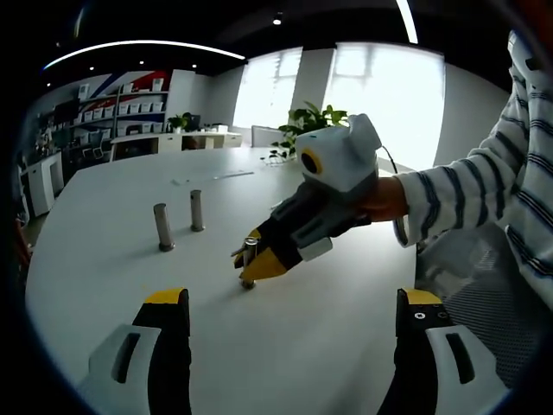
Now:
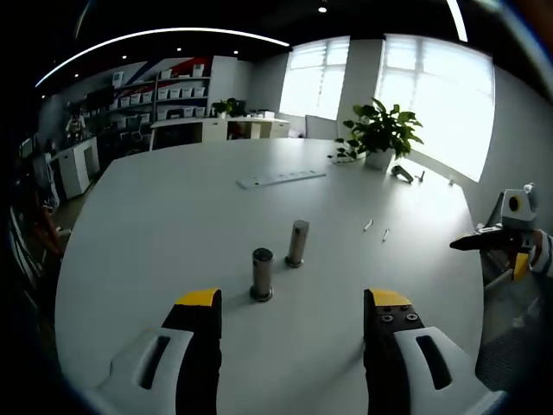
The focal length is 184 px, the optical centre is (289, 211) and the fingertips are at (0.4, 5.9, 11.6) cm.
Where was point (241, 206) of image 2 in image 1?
[175, 203]
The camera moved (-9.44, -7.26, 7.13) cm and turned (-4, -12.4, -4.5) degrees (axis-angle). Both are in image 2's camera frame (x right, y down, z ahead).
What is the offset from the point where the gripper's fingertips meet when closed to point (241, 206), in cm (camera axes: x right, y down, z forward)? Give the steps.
In image 1: (175, 203)
Lens distortion: too large to triangulate
Depth ≈ 34.8 cm
Right of the camera ≈ -9.4 cm
Down from the camera ≈ -1.0 cm
Offset = (right, down, depth) - fingertips = (-9.4, -1.0, 34.8) - (0.4, 5.9, 11.6) = (-9.8, -6.9, 23.2) cm
Between the fingers? no
